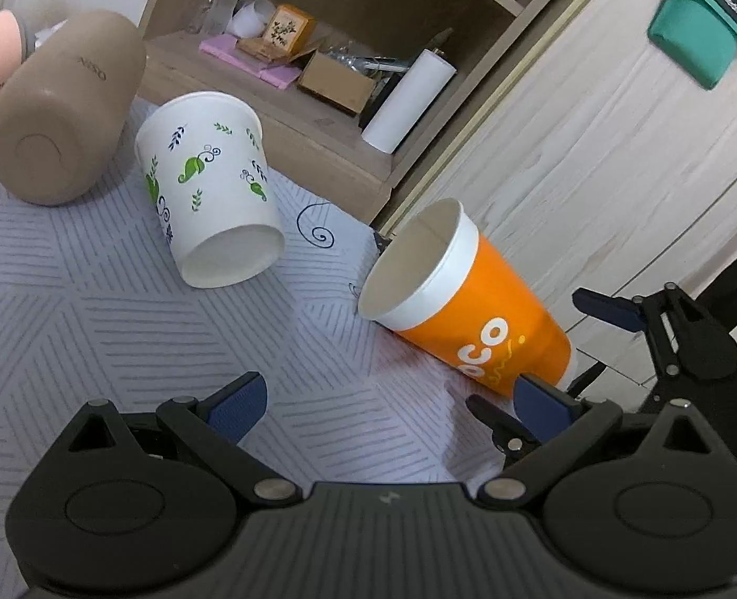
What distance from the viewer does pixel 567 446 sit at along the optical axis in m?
0.070

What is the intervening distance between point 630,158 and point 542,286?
0.256 meters

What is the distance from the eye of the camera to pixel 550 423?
0.368 ft

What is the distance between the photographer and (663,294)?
0.190 m

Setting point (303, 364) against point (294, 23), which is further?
point (294, 23)

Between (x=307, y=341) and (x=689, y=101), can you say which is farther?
(x=689, y=101)

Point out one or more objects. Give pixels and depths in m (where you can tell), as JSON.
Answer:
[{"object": "brown tumbler", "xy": [62, 107]}, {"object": "grey patterned tablecloth", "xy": [94, 328], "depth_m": 0.135}]

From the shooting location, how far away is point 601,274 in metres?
0.563

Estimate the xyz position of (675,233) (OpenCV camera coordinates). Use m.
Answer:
(0.494, -0.103, 0.483)

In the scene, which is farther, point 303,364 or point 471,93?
point 471,93

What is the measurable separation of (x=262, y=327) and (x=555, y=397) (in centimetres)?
13.5

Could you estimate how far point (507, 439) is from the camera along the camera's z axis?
0.177m

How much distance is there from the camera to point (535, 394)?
124 mm

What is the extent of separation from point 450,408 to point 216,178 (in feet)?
0.579

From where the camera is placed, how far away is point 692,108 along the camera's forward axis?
13.55 inches

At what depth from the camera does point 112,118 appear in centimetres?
13.7

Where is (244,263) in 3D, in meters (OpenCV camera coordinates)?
(-0.059, -0.017, 0.179)

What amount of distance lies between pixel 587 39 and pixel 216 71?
0.509 m
